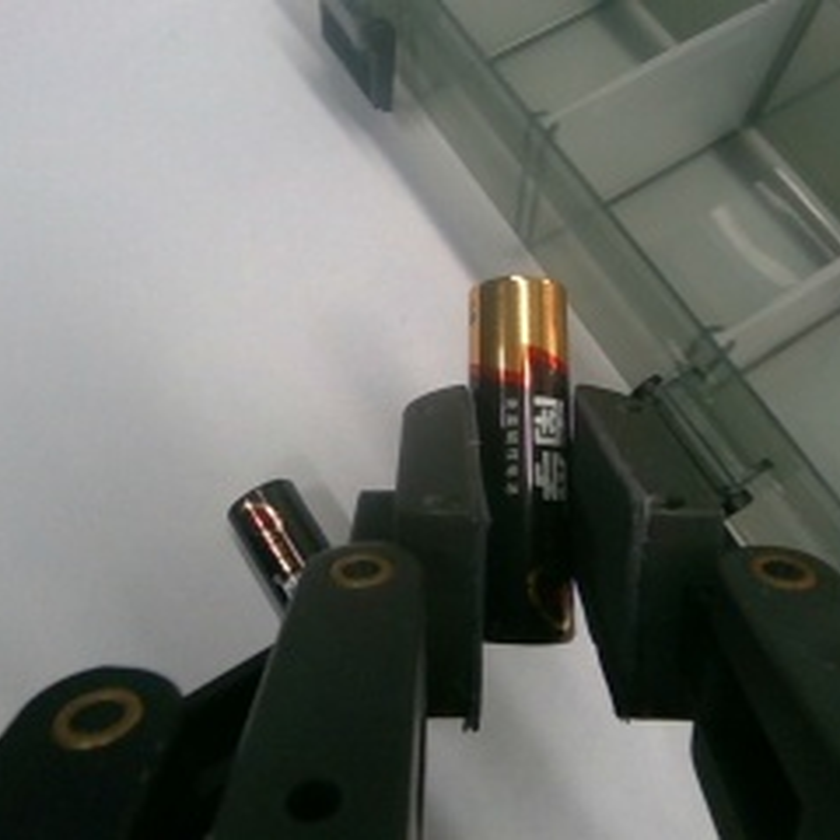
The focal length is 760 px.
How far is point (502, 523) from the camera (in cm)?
8.9
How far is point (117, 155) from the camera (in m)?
0.18
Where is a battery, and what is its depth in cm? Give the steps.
Pixel: (519, 362)
Endpoints: (518, 277), (523, 641)
Size in the image = sqrt((523 - 518)^2 + (641 - 277)^2) = 364 px
True size ≈ 4.3 cm
Distance = focal length * true size / size in the image = 760 * 4.3 / 364 = 9.0 cm
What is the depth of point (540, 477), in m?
0.09
